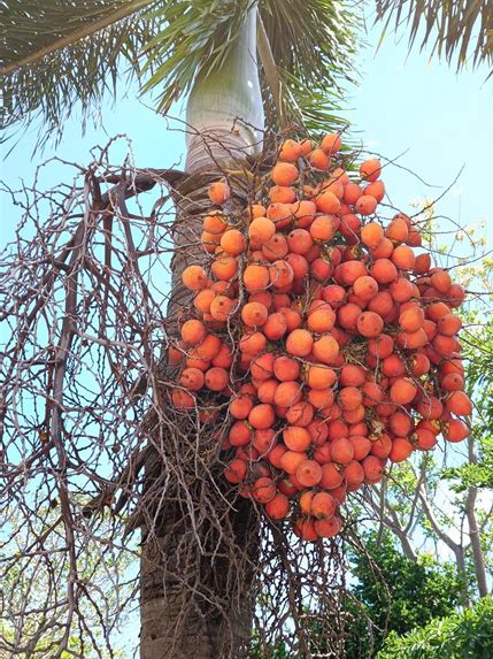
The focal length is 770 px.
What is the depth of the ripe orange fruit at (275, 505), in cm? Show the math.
Endpoints: (287, 497), (269, 518)
True span ~ 5.9 cm
Apparent span = sqrt((287 - 269)**2 + (518 - 497)**2) = 28 px
Distance = focal length * true span / apparent span = 770 * 5.9 / 28 = 162.2 cm
